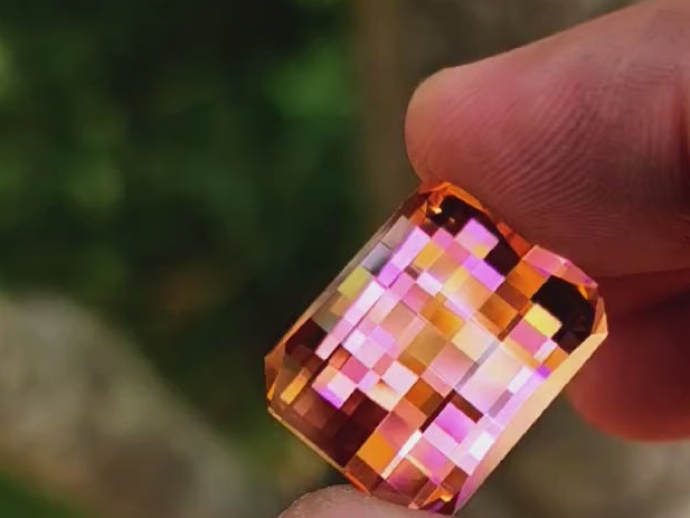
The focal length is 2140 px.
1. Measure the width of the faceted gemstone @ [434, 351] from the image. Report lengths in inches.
0.6 inches
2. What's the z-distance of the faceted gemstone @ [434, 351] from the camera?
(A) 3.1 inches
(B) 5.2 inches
(B) 5.2 inches
